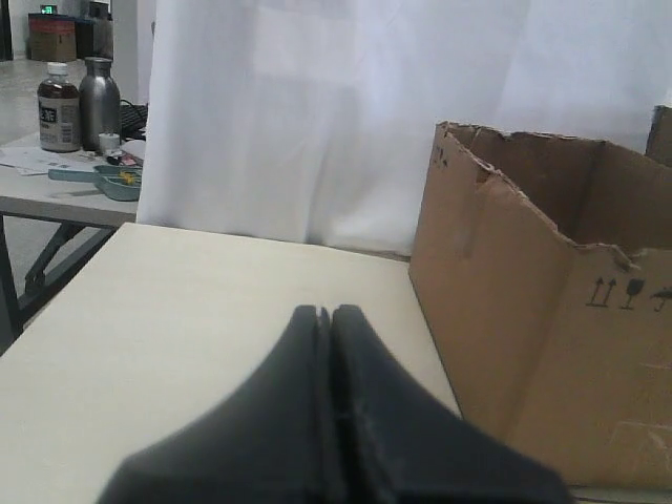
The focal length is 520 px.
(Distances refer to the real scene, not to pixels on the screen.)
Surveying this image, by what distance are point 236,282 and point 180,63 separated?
10.96 inches

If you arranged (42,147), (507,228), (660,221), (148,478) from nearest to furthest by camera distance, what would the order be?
1. (148,478)
2. (507,228)
3. (660,221)
4. (42,147)

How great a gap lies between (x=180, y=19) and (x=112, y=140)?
1.890 ft

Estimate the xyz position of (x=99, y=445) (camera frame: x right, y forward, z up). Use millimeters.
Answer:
(-165, 366, -152)

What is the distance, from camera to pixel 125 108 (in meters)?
1.382

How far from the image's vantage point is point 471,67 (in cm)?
62.7

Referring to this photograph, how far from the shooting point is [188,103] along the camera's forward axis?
65.6 cm

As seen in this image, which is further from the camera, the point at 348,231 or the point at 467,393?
the point at 348,231

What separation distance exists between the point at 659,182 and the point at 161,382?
0.507 m

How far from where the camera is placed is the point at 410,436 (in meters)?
0.066

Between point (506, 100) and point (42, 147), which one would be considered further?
point (42, 147)

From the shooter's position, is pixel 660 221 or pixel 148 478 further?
pixel 660 221

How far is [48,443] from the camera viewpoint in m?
0.362

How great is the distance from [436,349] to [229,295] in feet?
0.754

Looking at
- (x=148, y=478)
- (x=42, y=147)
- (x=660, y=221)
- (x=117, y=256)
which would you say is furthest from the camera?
(x=42, y=147)

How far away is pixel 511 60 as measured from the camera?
2.040 ft

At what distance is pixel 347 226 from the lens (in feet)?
2.340

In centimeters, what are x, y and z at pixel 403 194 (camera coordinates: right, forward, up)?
(9.3, 69.0, 4.5)

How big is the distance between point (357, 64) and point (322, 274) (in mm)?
260

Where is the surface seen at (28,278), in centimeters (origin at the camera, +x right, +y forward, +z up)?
(-64.7, 110.6, -10.6)

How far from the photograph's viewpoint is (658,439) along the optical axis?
0.340 metres

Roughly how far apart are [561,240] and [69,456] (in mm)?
346

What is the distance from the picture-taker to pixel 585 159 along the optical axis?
0.606m
